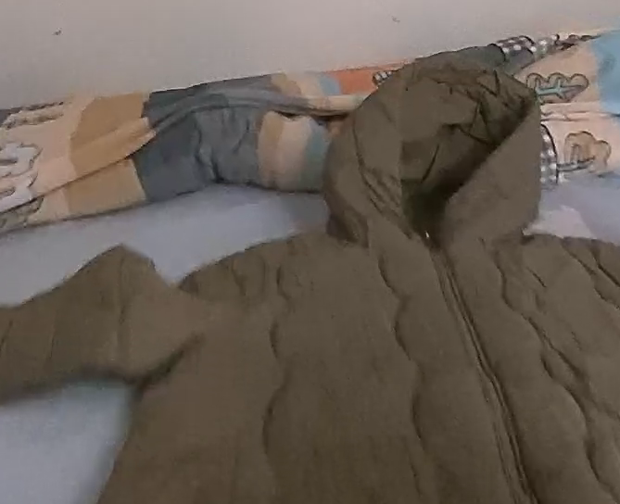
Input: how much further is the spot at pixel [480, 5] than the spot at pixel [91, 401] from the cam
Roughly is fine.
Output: Close to 75 cm.
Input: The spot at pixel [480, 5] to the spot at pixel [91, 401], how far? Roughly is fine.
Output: Estimated: 118 cm.
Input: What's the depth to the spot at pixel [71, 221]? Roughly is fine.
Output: Close to 81 cm.
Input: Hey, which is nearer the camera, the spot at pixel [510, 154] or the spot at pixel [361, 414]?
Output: The closer one is the spot at pixel [361, 414].
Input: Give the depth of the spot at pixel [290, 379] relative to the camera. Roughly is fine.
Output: It's 41 cm away.
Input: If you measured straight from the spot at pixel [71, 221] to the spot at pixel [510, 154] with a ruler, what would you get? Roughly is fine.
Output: roughly 62 cm
